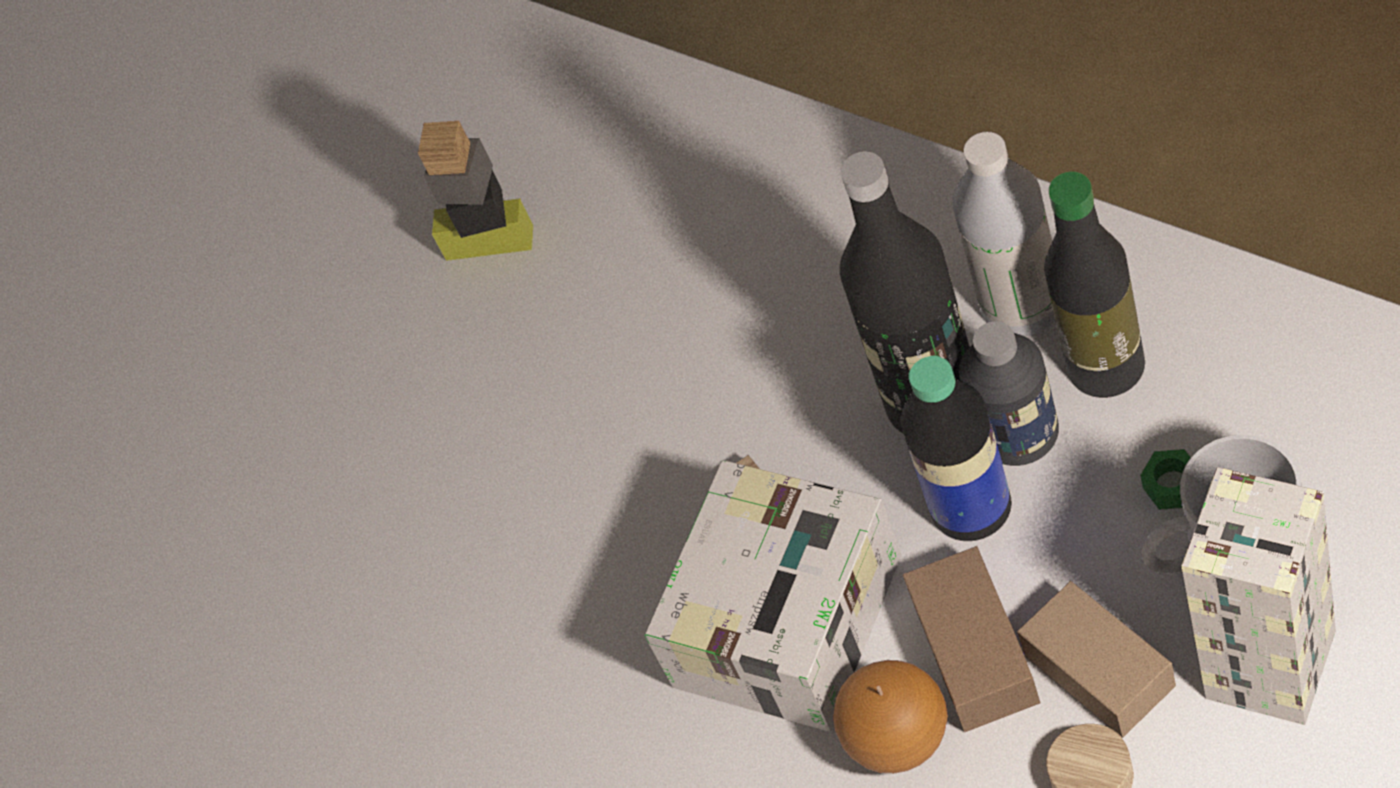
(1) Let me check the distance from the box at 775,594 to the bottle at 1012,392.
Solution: It's about 0.7 ft.
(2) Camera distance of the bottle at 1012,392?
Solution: The bottle at 1012,392 sits about 6.5 ft away.
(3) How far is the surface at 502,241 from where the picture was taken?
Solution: 7.5 ft or so.
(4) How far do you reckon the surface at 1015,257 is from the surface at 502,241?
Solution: About 1.5 ft, straight-line.
